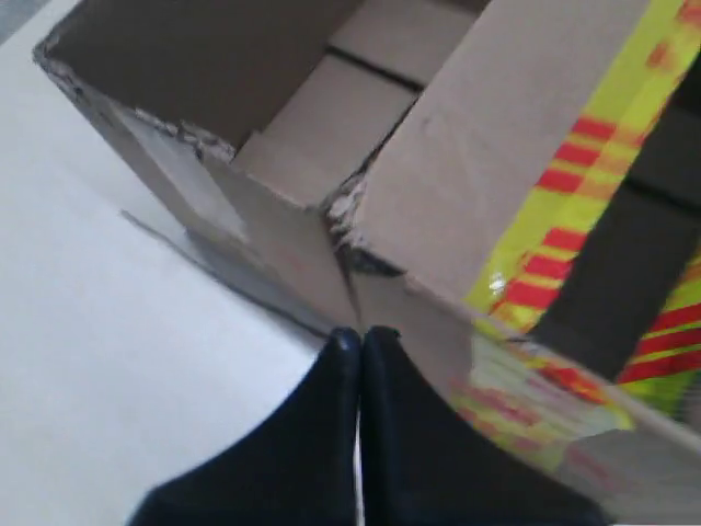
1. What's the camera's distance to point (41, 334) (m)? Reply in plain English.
Maybe 0.442 m.
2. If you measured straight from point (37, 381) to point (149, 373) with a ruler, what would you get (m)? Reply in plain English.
Roughly 0.091 m in a straight line.
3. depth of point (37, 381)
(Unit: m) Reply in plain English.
About 0.423 m.
